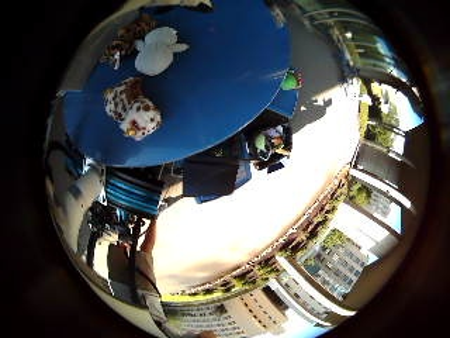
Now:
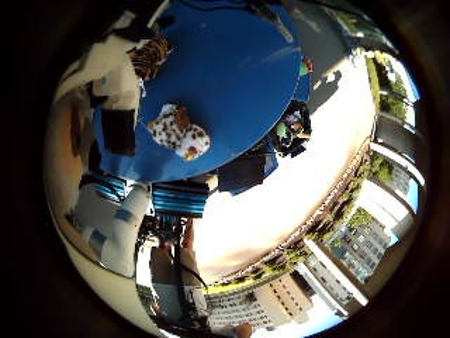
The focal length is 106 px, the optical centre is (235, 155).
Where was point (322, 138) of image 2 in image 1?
[302, 158]
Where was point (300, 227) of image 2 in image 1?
[272, 244]
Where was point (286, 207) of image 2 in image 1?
[258, 223]
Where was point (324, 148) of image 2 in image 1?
[302, 168]
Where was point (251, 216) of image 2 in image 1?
[220, 228]
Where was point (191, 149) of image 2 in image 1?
[134, 124]
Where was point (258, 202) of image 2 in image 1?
[229, 214]
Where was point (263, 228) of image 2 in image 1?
[233, 243]
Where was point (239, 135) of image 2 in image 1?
[201, 127]
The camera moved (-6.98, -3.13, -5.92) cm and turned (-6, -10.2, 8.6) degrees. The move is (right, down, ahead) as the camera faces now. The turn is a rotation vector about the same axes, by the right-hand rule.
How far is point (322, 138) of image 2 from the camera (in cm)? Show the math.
Same point in image 1: (302, 158)
Lens distortion: too large to triangulate
Depth by eye ≈ 181.2 cm
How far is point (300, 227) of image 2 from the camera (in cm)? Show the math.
Same point in image 1: (272, 244)
Lens distortion: too large to triangulate
Depth by eye ≈ 309.0 cm
